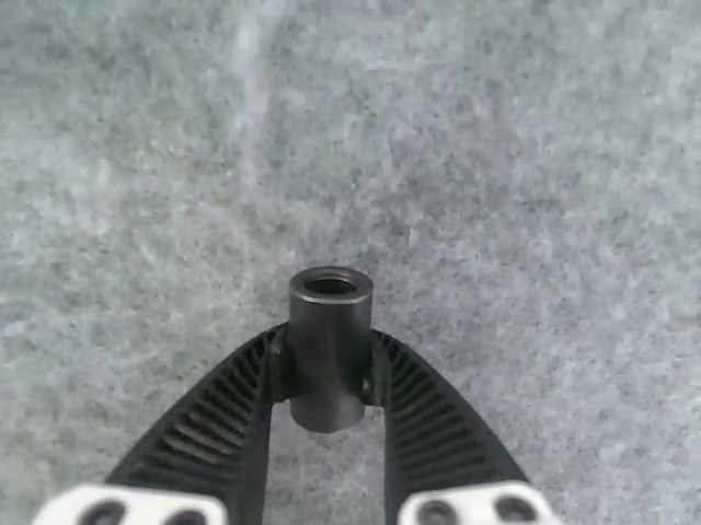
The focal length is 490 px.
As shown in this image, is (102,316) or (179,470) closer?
(179,470)

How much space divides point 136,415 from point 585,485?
0.130 metres

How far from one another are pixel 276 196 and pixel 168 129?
3.1 centimetres

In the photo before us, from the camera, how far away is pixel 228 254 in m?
0.128

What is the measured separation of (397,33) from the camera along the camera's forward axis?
0.410 ft

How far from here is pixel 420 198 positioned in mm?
131

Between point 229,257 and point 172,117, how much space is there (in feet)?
0.122

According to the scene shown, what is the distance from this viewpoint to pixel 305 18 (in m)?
0.123

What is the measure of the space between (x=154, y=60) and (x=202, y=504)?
0.101 meters

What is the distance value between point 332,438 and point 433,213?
2.65 inches

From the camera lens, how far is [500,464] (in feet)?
0.277

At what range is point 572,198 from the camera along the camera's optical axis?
0.135 meters

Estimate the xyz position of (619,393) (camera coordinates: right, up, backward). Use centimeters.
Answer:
(7.6, -3.8, -14.5)

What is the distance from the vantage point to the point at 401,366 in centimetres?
11.1

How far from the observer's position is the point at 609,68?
0.131 metres

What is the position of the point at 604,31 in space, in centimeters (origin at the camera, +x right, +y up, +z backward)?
(6.4, 6.1, -13.0)

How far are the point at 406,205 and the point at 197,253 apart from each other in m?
0.056

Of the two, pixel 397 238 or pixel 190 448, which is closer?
pixel 190 448

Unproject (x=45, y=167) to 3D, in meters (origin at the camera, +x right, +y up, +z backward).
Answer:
(-0.077, 0.023, -0.121)

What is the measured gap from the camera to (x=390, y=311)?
0.440 feet

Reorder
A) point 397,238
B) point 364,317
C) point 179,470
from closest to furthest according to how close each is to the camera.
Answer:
point 179,470 < point 364,317 < point 397,238

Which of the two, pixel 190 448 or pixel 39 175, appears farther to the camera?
pixel 39 175

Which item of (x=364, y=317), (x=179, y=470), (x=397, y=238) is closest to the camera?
(x=179, y=470)
